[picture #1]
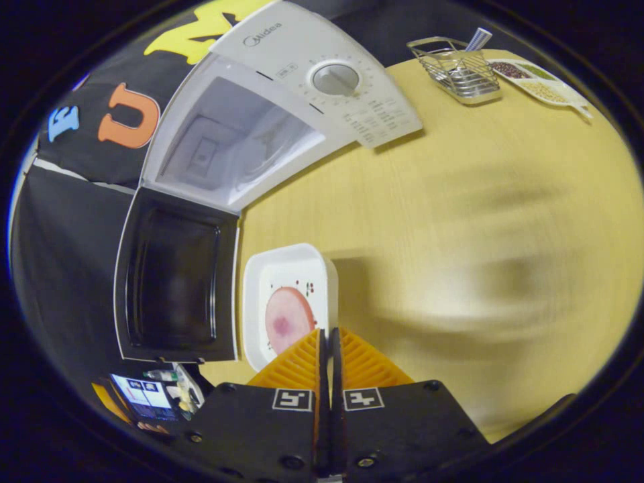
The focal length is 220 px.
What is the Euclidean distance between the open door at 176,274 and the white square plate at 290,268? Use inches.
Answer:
around 10.6 inches
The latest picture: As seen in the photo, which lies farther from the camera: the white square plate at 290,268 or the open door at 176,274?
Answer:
the open door
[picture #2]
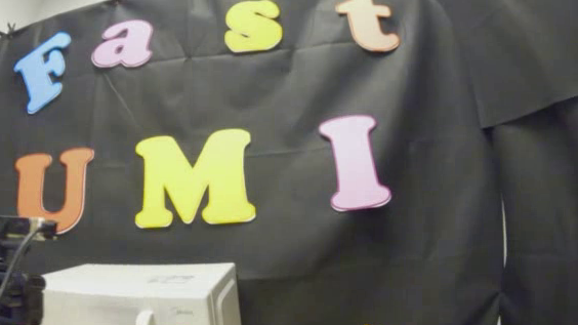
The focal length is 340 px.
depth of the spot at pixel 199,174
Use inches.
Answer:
around 33.1 inches
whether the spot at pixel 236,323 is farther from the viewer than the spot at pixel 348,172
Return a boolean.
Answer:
false
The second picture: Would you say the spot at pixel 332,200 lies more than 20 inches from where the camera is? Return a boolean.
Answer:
true
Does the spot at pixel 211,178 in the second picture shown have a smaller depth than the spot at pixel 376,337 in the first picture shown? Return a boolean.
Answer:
false
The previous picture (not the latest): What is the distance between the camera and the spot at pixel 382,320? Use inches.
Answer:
around 8.0 inches
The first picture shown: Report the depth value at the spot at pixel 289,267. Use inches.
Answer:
around 8.4 inches
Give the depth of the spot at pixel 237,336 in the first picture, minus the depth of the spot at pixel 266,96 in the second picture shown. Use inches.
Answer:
-20.6 inches
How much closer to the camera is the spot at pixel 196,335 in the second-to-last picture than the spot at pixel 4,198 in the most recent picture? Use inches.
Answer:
17.8 inches
